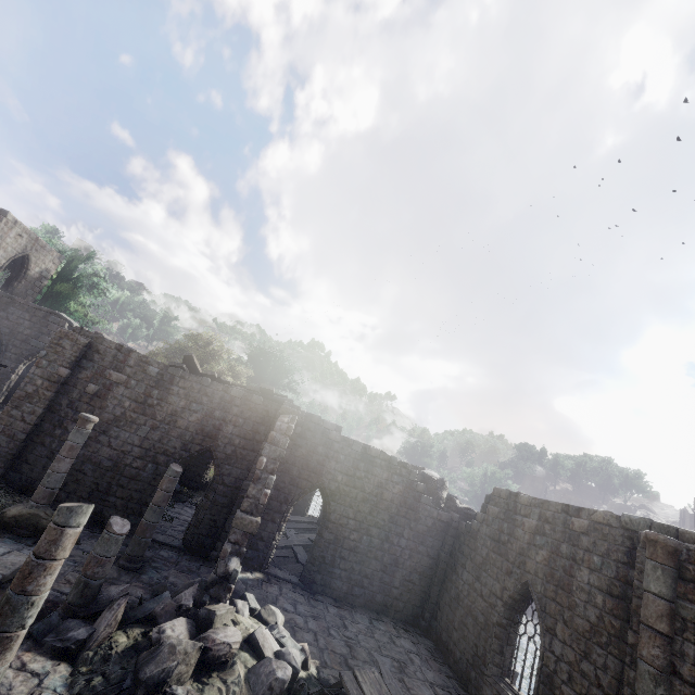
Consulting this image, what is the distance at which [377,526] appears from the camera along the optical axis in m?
16.1

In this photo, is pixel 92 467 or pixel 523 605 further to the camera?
pixel 92 467

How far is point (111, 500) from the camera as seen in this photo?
14.3 meters

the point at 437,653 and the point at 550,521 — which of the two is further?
the point at 437,653

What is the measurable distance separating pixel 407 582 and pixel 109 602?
12148 millimetres

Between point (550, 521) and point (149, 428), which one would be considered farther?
point (149, 428)

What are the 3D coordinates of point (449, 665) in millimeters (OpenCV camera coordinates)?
(3867, 12097, 13234)

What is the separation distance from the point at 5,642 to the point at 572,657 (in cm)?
1247

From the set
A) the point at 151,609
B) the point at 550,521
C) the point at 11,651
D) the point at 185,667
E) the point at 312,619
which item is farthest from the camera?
the point at 312,619

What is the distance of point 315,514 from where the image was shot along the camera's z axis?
1706 inches

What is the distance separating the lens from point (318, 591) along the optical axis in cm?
1508

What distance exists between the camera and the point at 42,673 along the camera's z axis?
6633 mm

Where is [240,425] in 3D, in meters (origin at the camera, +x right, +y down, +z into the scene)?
(-4.91, 3.57, 15.96)

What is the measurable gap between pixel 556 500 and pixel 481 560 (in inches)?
2733

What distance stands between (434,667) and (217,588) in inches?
355

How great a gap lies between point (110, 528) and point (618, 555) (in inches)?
517

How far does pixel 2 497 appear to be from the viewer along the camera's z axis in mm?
12773

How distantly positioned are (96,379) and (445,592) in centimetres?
1789

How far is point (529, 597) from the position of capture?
11492 mm

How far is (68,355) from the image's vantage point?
14805 millimetres

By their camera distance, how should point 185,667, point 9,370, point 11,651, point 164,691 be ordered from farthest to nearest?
1. point 9,370
2. point 185,667
3. point 164,691
4. point 11,651

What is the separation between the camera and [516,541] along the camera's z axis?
1259 cm

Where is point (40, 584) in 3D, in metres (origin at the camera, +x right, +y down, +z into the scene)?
(-4.89, 3.78, 5.54)
